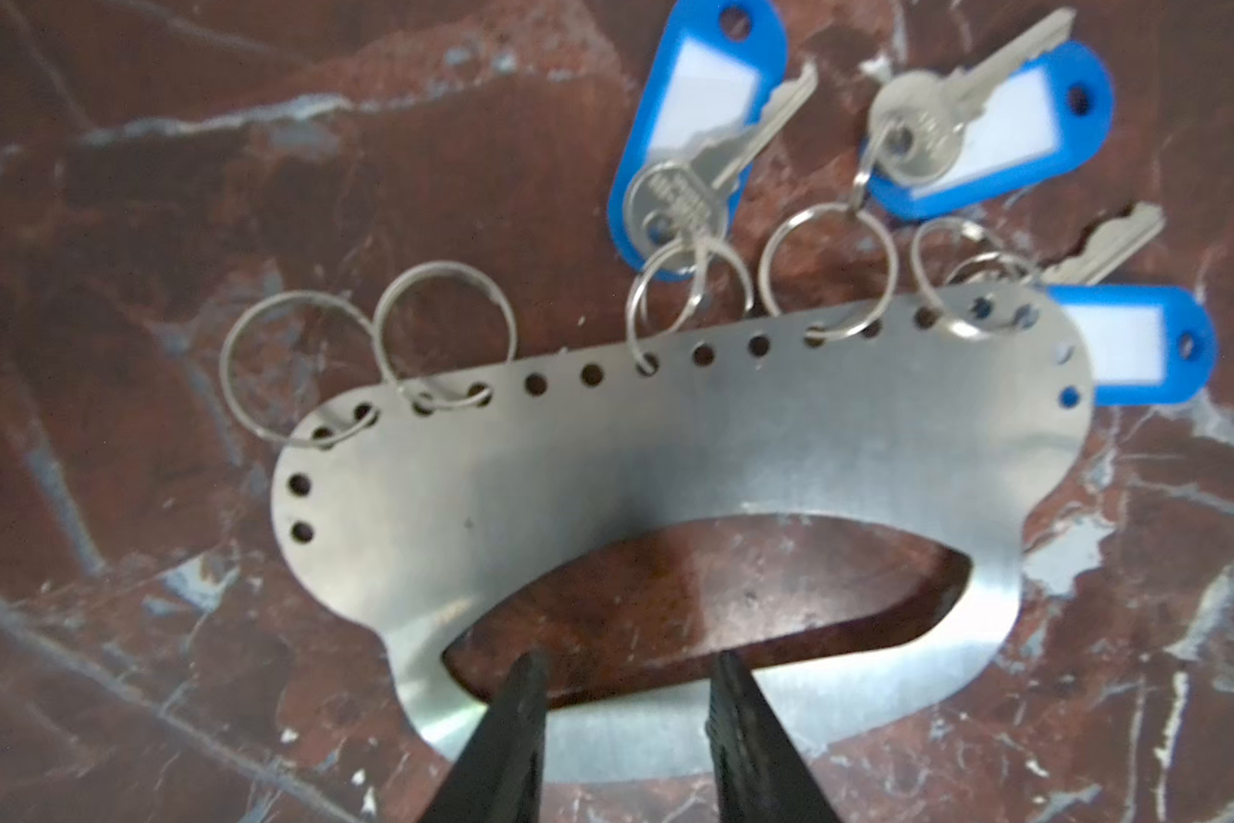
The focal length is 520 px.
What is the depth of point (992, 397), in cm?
9.9
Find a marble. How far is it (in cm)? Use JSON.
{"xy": [194, 123], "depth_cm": 8.6}
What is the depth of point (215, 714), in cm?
9.9
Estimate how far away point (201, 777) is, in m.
0.100
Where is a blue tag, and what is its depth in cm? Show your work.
Position in the image: (1044, 123)
Edge pixels: (909, 219), (1108, 74)
Apparent size = √((1108 - 909)² + (219 - 74)²) = 246 px
Physical size ≈ 4.5 cm
Distance = focal length × physical size / apparent size = 520 × 4.5 / 246 = 9.5 cm
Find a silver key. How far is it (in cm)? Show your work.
Position in the image: (1121, 234)
Edge pixels: (1061, 284), (1159, 207)
Apparent size = √((1159 - 1061)² + (284 - 207)²) = 125 px
Physical size ≈ 2.5 cm
Distance = focal length × physical size / apparent size = 520 × 2.5 / 125 = 10.4 cm
